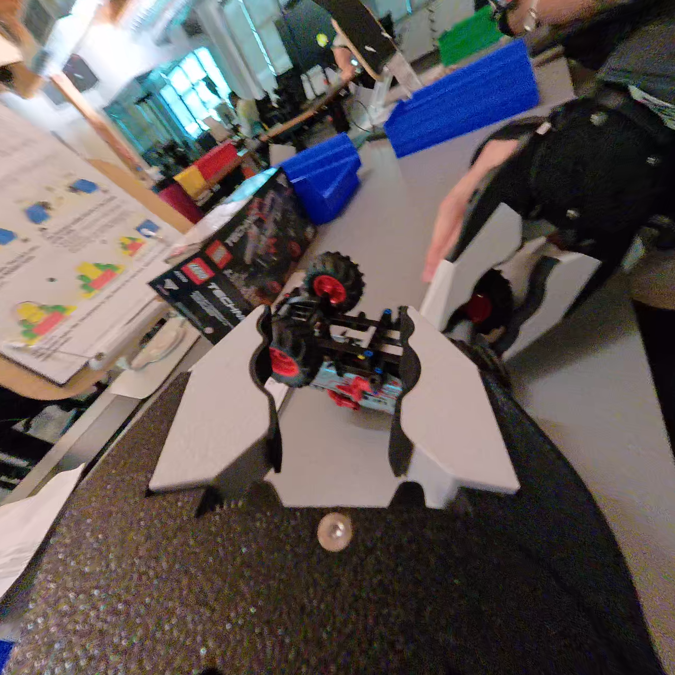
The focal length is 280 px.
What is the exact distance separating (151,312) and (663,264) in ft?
5.041

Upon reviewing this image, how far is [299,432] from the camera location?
0.938ft

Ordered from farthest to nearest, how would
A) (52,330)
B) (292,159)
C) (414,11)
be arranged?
(414,11) → (292,159) → (52,330)

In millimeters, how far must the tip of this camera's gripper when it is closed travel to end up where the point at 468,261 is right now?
86

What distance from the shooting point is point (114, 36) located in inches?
190.75

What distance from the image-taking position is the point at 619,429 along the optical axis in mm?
179

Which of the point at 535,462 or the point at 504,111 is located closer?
the point at 535,462

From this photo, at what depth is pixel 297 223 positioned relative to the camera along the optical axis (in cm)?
54.8

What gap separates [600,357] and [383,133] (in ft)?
3.313

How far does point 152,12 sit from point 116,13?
0.578 metres

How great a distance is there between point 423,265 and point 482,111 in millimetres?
453

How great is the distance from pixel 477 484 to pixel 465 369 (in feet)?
0.131

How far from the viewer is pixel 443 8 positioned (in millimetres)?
4360

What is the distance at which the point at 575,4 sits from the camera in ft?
2.162

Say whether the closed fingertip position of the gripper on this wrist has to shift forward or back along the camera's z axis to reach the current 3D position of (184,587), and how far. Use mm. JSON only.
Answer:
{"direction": "back", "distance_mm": 109}

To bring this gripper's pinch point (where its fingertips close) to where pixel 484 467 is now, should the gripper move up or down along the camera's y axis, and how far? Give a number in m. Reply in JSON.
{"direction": "down", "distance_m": 0.044}

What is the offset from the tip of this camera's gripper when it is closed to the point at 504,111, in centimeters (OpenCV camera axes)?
(33.4, -43.6, 41.3)

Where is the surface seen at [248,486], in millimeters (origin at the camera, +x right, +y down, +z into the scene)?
(-21, 36, 68)

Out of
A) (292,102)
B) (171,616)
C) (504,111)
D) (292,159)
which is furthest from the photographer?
(292,102)

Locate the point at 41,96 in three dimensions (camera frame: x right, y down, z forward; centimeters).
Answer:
(-521.5, -424.8, 499.2)

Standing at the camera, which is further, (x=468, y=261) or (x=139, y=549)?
(x=468, y=261)

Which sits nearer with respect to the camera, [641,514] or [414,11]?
[641,514]

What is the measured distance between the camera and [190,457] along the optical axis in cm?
6.6

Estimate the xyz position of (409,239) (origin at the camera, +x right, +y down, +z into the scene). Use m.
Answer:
(0.110, -0.150, 0.431)

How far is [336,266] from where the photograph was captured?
0.235m

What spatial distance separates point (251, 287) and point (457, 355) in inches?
15.77

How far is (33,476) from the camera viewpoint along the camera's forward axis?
460 mm
